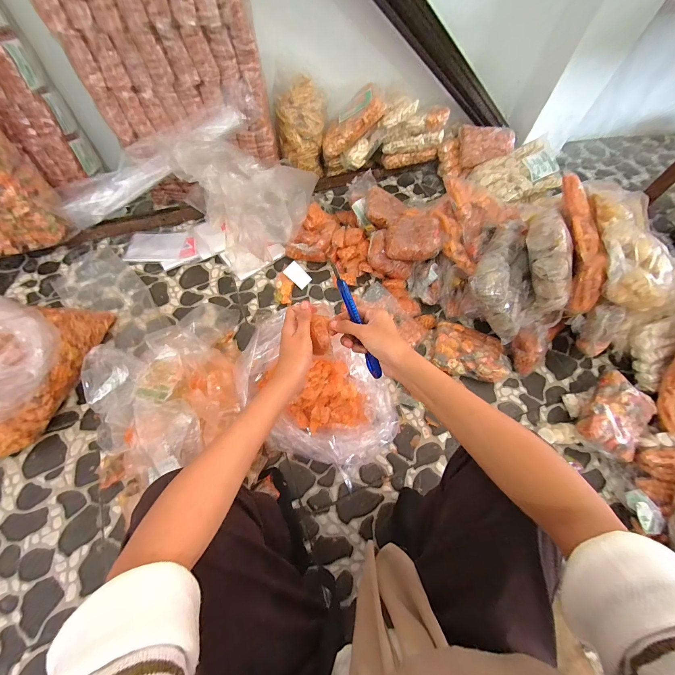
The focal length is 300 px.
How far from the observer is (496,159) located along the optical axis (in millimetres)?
1059

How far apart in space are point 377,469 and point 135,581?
1.802 ft

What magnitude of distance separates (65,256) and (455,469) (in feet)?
3.892

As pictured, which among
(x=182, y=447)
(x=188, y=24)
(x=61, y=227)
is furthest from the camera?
(x=61, y=227)

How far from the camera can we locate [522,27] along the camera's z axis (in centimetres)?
95.3

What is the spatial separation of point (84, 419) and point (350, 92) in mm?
1262

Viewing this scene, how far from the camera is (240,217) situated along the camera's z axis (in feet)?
2.516

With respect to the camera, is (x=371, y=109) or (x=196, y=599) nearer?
(x=196, y=599)

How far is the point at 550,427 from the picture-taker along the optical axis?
71.9cm

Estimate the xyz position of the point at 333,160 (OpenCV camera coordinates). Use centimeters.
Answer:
(-1.5, -62.2, 104.4)

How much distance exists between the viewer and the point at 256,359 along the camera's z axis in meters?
0.666

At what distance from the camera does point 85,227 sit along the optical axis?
0.908m

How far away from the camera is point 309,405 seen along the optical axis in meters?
0.650

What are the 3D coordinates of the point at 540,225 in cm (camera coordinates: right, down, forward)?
(43.4, -24.0, 63.6)

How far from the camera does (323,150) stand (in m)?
1.028

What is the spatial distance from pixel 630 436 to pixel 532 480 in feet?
2.031

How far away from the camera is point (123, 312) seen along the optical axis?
0.839 meters

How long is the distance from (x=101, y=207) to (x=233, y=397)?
0.721 m

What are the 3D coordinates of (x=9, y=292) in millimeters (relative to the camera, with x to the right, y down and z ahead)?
(-928, -128, 839)

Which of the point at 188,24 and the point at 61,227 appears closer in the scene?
the point at 188,24

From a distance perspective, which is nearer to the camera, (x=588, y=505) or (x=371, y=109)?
(x=588, y=505)

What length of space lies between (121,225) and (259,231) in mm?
523

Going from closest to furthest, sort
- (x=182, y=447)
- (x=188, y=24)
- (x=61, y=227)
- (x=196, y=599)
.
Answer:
(x=196, y=599) → (x=182, y=447) → (x=188, y=24) → (x=61, y=227)
